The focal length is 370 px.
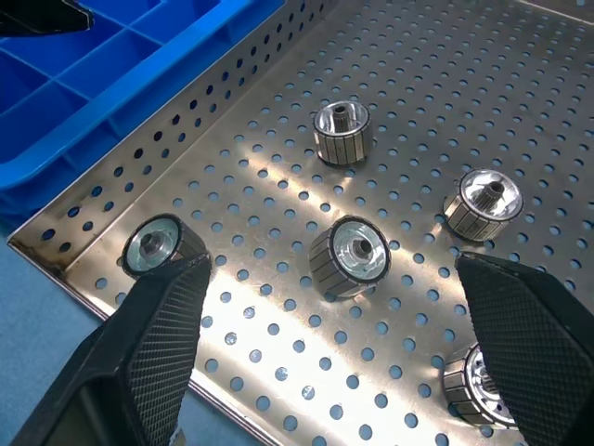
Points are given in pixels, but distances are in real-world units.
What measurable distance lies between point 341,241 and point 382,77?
0.161 metres

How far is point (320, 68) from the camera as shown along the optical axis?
283 millimetres

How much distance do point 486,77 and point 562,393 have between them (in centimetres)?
29.2

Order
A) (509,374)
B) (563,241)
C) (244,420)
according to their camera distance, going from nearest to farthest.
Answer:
(509,374), (244,420), (563,241)

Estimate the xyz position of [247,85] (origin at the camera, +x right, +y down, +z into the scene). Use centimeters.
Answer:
(-3.3, -10.0, 26.3)

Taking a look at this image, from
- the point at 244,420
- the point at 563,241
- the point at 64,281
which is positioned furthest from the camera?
the point at 563,241

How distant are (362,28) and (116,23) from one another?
0.192m

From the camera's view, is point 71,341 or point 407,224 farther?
point 407,224

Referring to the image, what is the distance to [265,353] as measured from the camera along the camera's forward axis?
0.186 metres

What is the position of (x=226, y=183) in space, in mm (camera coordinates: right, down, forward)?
(-41, -25, 232)

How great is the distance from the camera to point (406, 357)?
0.188 m

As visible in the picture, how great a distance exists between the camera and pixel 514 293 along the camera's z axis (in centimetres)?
7.7

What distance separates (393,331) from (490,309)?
11.4 centimetres

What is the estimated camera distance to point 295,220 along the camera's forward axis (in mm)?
222

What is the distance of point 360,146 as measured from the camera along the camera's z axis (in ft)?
0.746

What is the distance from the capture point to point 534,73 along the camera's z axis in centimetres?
29.4

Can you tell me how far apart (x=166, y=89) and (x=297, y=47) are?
13.6 cm

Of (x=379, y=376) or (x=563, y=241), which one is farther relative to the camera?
(x=563, y=241)

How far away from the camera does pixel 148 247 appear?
0.181 metres

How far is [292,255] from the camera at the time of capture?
0.211 metres

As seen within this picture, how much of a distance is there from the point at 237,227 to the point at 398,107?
151 mm

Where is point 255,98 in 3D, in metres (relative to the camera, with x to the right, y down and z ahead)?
(-0.027, -0.090, 0.265)
